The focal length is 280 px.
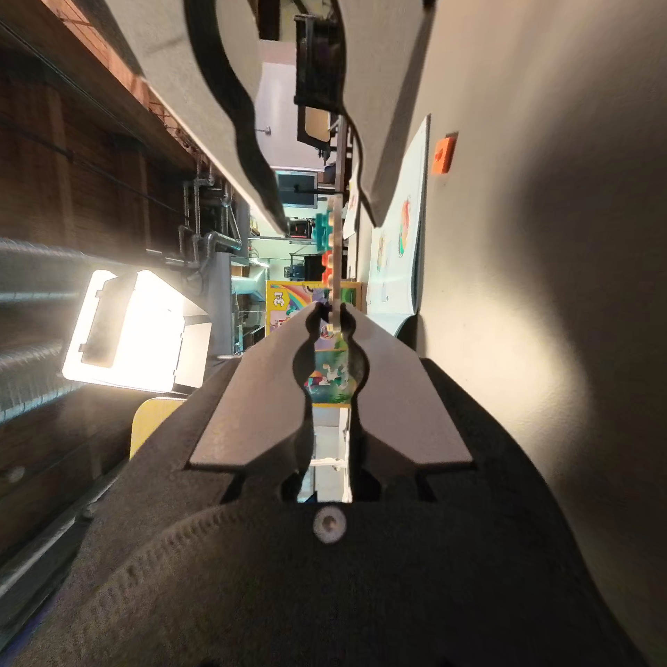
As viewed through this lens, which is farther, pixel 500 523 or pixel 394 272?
pixel 394 272

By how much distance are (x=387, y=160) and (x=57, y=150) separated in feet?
12.054

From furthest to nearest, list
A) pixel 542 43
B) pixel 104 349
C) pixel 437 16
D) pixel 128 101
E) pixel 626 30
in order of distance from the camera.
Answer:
pixel 128 101
pixel 104 349
pixel 437 16
pixel 542 43
pixel 626 30

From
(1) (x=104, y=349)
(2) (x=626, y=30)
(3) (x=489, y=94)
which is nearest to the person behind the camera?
(2) (x=626, y=30)

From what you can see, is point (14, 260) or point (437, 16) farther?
point (14, 260)

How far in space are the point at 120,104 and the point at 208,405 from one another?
4326 millimetres

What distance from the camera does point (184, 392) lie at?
0.723 metres

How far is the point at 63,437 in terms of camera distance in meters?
2.698

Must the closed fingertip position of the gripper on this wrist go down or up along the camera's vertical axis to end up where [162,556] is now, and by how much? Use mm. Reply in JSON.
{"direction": "down", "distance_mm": 52}

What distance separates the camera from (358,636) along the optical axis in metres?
0.039

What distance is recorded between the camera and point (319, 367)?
42.6cm

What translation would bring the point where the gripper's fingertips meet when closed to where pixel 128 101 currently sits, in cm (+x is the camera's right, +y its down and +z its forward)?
(-220.6, -247.9, 286.2)

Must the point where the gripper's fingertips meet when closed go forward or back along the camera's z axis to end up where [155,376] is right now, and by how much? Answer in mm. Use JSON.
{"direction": "forward", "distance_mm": 465}

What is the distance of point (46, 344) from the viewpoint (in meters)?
2.111

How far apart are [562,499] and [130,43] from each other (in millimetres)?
168

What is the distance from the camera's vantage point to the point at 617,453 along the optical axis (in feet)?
0.203

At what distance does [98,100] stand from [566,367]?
4.391 metres

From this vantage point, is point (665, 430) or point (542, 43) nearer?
point (665, 430)

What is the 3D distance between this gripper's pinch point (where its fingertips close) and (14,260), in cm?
281.5

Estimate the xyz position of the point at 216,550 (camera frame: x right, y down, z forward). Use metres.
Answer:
(-0.020, 0.036, 0.047)

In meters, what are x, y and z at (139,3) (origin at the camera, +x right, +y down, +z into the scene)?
(-0.048, -0.081, 0.069)

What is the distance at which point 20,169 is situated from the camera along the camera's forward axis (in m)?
2.478

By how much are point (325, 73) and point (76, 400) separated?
3.565 meters

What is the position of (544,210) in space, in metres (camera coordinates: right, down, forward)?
(0.063, -0.037, 0.084)

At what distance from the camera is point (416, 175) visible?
19.3 cm

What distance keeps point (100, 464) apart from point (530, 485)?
4140 mm

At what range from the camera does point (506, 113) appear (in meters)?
0.103
